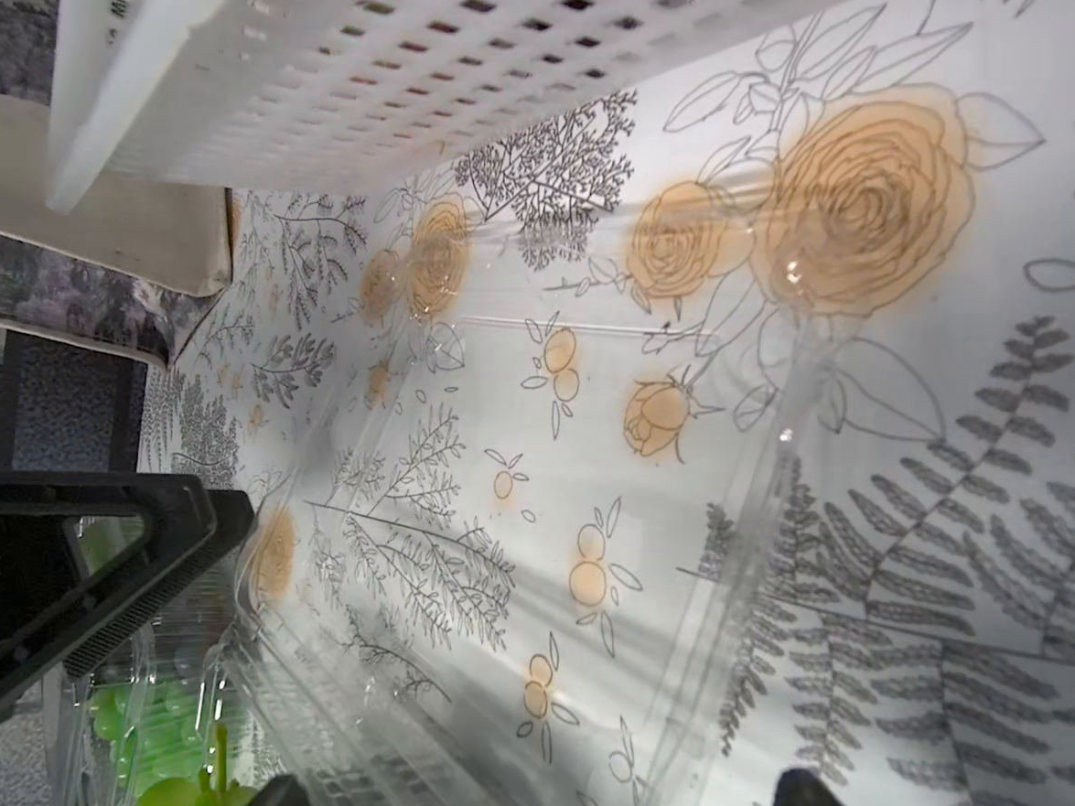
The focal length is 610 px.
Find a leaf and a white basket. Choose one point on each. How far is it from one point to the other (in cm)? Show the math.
Leaf: at (1003, 134), depth: about 10.2 cm
White basket: at (307, 46), depth: about 11.7 cm
Gap across the image: about 12.3 cm
Depth gap = 11.7 - 10.2 = 1.5 cm
Total distance = sqrt(gap across the image^2 + depth gap^2) = sqrt(12.3^2 + 1.5^2) = 12.4 cm
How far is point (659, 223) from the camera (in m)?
0.152
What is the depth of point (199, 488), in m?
0.165
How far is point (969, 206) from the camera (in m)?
0.105
